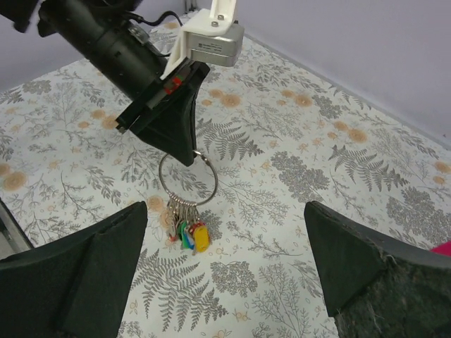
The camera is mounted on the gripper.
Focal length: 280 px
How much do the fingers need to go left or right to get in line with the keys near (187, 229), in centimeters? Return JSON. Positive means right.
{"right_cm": -6.0}
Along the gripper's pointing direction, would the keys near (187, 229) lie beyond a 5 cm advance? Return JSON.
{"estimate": true}
